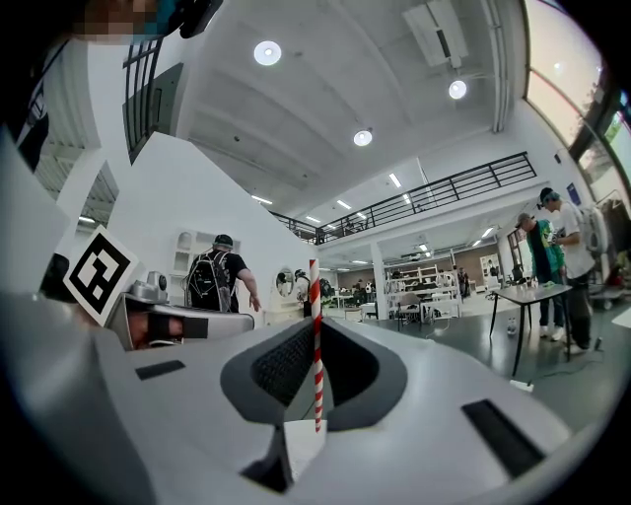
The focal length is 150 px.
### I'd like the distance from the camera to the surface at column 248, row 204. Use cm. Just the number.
275.1

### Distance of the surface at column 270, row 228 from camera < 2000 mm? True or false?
False

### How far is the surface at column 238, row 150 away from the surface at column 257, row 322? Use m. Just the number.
6.132

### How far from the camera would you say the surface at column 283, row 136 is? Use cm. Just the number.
460.8

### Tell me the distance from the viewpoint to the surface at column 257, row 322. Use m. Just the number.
2.366

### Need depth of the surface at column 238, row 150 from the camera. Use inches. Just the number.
191.0

